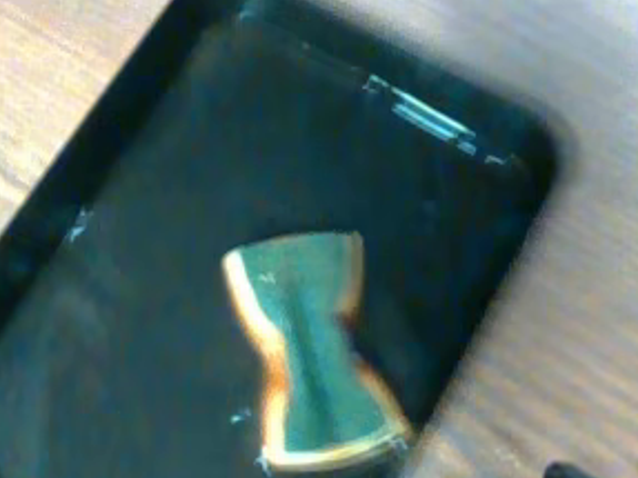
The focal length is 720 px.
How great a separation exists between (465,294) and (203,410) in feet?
0.417

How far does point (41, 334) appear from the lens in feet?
1.038

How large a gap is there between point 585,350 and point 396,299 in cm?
8.5

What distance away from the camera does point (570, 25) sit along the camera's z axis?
37.4 centimetres

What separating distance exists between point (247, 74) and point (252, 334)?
0.425ft

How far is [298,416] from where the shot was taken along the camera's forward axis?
0.925 feet

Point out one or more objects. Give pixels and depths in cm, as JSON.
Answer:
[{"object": "sponge", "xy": [312, 354], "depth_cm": 28.6}, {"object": "small tray", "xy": [43, 403], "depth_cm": 30.8}]

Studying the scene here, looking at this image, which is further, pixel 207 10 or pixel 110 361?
pixel 207 10

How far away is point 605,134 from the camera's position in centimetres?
35.7

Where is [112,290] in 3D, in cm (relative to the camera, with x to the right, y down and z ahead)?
(-9.5, 2.3, 32.4)

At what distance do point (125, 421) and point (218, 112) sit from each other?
15.2 cm

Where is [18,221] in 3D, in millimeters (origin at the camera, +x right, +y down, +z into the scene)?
(-128, -8, 299)

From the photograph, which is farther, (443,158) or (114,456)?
(443,158)

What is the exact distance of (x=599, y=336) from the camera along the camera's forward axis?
328mm

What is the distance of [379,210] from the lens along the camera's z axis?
1.113 feet

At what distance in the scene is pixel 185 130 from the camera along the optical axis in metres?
0.348

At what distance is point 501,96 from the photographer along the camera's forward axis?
33.1 cm
